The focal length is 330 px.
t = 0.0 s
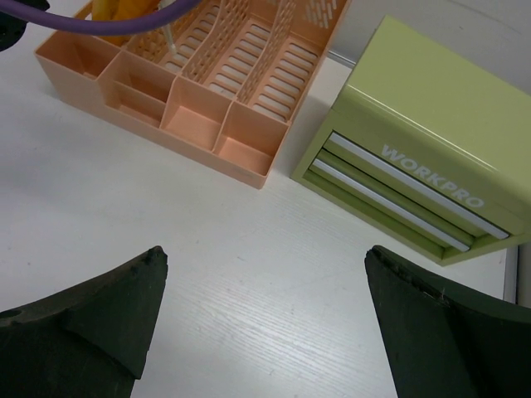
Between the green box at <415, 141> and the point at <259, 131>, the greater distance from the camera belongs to the point at <259, 131>.
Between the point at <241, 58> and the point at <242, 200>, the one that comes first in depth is the point at <242, 200>.
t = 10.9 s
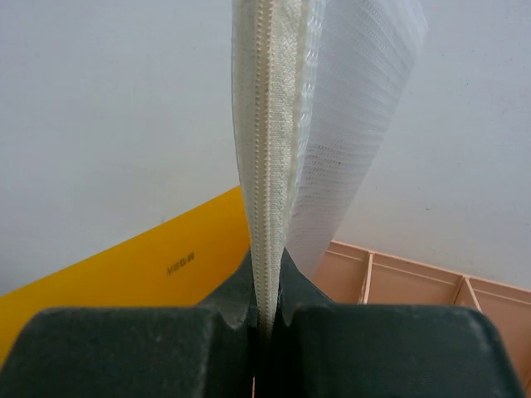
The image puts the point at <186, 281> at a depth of 0.205 metres.
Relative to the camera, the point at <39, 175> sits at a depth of 0.482 metres.
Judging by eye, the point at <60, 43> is 0.420 metres from the camera.
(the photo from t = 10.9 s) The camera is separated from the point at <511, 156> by 0.329 metres.
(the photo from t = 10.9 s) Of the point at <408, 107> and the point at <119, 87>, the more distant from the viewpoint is the point at <119, 87>.
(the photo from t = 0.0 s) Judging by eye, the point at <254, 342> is 0.400 metres from the camera.
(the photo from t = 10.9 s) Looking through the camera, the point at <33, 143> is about 0.470 metres away.
